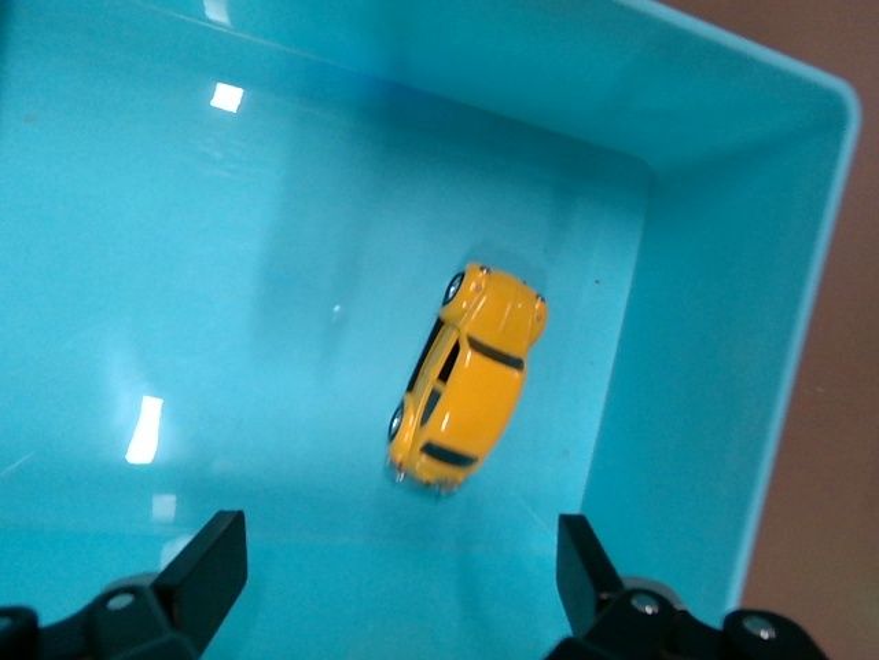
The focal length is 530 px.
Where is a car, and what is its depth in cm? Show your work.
Position in the image: (469, 385)
Edge pixels: (423, 484), (511, 277)
Size in the image = √((511 - 423)² + (484 - 277)²) = 225 px
True size ≈ 11.0 cm
Depth = focal length × true size / size in the image = 530 × 11.0 / 225 = 25.9 cm
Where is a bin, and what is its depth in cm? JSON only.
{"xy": [713, 344], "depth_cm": 23.5}
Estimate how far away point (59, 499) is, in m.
0.230
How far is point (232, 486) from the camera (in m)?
0.249
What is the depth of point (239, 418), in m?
0.247
